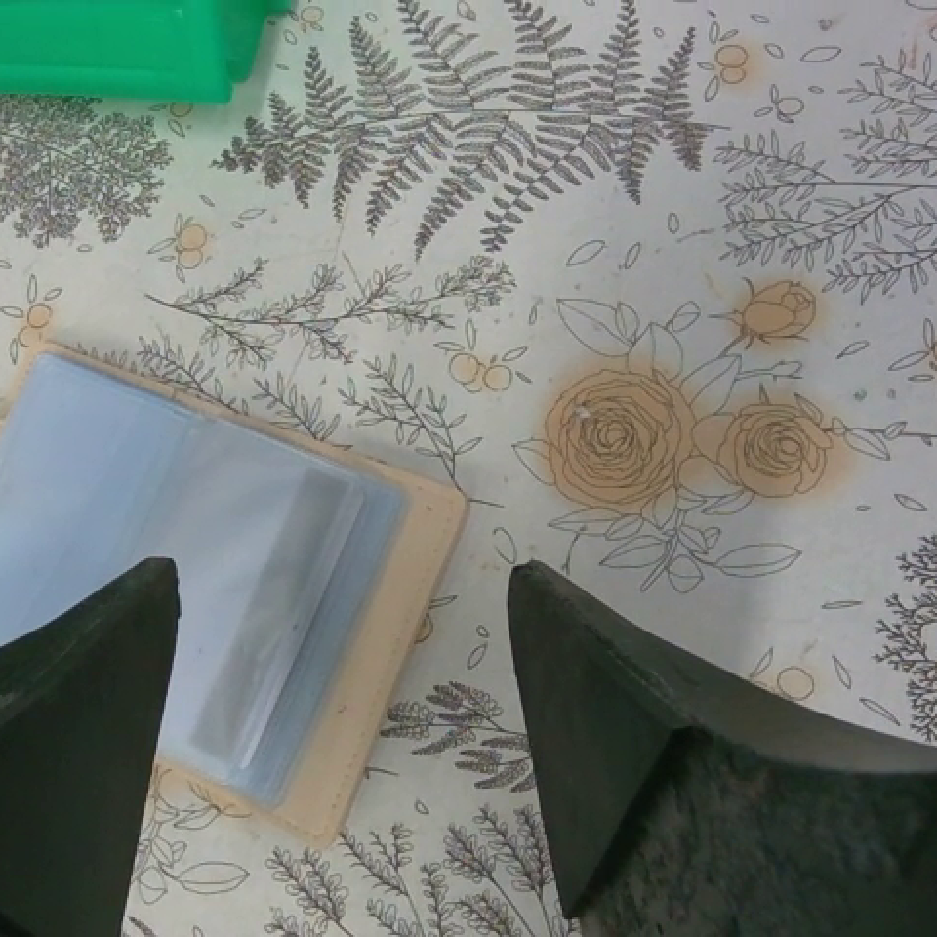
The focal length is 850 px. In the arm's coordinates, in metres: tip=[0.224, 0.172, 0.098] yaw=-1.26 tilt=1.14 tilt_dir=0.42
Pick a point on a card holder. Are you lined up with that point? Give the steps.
Card holder: at (346, 512)
Going straight down, the gripper lands at: (426, 621)
Offset right in the image ≈ -0.022 m
Offset up in the image ≈ 0.031 m
Image right, in the arm's axes = (cos(yaw), sin(yaw)) = (cos(-1.26), sin(-1.26)) = (0.306, -0.952)
Image up, in the arm's axes = (-sin(yaw), cos(yaw)) = (0.952, 0.306)
Move = offset right × image right + offset up × image up = -0.022 × (0.306, -0.952) + 0.031 × (0.952, 0.306) = (0.023, 0.030) m
Goal = tip + move = (0.224, 0.172) + (0.023, 0.030) = (0.247, 0.202) m
Length of the move = √(0.023² + 0.030²) = 0.038 m
Lined up (within 0.02 m)? 0.038 ≥ 0.02, so no
